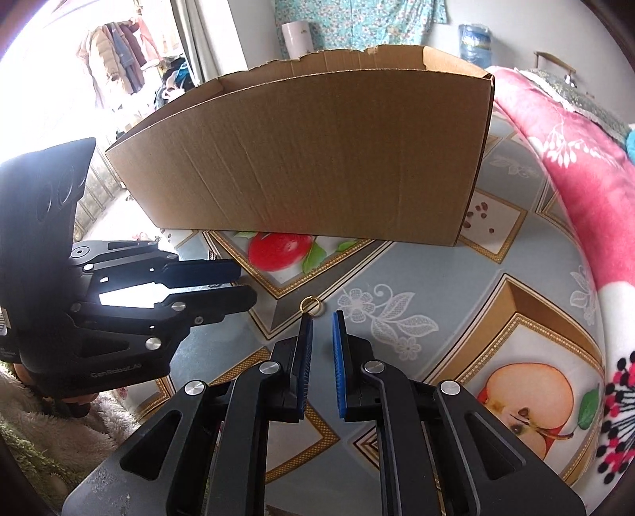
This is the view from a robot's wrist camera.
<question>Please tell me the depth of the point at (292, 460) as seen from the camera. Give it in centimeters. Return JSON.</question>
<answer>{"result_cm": 8.9}</answer>
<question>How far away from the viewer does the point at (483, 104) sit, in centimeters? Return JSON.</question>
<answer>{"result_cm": 7.1}</answer>
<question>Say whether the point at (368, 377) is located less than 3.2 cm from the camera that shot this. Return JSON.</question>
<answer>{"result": false}</answer>
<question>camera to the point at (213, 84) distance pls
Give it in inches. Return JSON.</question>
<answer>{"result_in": 10.0}</answer>
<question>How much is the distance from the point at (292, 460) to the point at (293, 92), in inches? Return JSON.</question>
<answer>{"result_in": 6.8}</answer>
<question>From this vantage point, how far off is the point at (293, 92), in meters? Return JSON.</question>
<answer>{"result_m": 0.090}</answer>
